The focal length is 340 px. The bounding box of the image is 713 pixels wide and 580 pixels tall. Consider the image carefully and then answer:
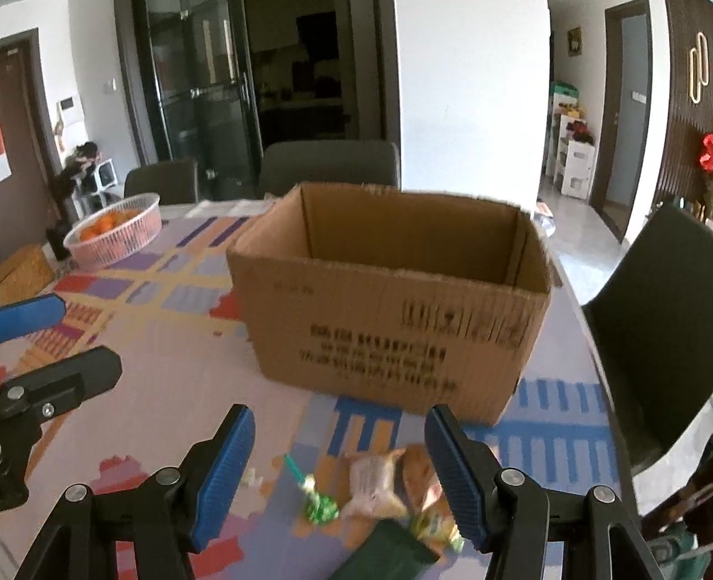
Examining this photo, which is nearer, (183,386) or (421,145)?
(183,386)

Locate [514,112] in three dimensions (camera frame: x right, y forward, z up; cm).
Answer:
(62.5, 110.0, 71.0)

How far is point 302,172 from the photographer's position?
82.0cm

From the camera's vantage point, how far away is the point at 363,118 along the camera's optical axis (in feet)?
4.850

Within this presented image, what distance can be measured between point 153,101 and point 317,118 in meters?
1.933

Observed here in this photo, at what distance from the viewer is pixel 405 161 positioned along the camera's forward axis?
135.0 centimetres

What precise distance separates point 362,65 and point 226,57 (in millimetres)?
692

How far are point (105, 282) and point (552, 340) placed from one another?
0.734 metres

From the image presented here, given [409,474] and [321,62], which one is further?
[321,62]

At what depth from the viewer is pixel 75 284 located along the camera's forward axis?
0.526 metres

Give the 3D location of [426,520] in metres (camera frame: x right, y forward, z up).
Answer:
(0.053, 0.196, -0.162)

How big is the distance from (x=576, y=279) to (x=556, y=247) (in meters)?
0.395

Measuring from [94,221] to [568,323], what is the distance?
3.270ft

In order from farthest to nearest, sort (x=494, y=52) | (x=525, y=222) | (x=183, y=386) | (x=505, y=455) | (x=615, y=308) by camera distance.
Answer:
(x=494, y=52) → (x=615, y=308) → (x=183, y=386) → (x=525, y=222) → (x=505, y=455)

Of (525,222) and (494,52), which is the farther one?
(494,52)

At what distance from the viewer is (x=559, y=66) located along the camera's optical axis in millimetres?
3072

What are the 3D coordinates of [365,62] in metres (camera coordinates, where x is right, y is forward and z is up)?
(0.052, 1.282, 1.033)

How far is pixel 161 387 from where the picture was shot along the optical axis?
318mm

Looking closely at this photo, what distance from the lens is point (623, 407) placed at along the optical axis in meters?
0.492

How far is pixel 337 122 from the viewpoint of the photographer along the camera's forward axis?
10.273ft

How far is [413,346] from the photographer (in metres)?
0.232

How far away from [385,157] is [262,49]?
3.391 meters

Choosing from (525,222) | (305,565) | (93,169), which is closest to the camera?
(305,565)
